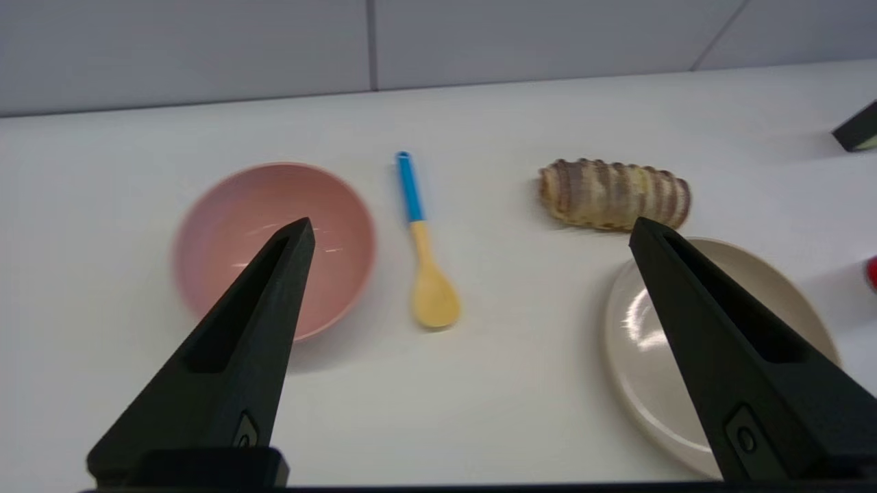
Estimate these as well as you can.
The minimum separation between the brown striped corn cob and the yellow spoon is 116 millimeters.
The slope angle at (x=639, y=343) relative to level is 9 deg.
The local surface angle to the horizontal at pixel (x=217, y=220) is 62 deg.
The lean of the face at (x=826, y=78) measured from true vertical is 90 deg.
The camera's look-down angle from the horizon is 63 deg.
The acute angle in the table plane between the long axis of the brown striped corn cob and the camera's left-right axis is 2 deg.
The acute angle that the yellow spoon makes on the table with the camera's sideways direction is 72 deg.
